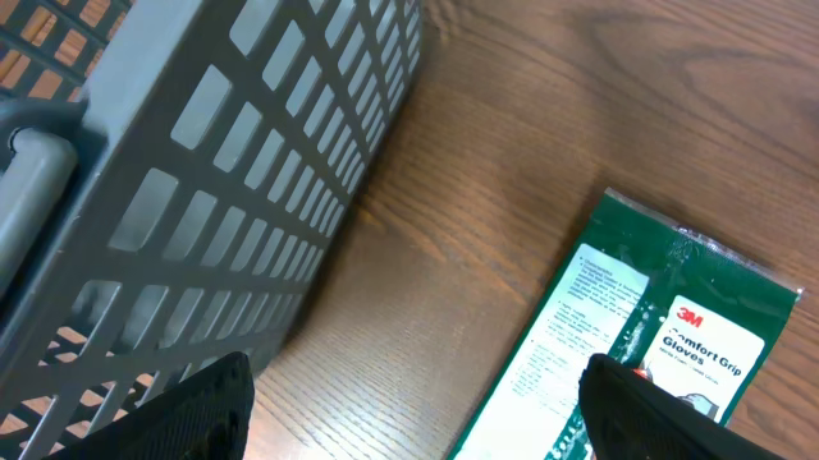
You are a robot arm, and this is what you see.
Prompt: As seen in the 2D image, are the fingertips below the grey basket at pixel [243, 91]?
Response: yes

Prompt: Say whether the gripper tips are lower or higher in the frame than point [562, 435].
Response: higher

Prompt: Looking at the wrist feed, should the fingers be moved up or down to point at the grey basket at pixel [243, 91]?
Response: up

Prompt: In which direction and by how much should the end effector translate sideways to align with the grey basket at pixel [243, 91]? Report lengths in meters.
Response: left 0.061

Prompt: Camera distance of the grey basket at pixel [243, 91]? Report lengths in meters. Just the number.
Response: 0.152

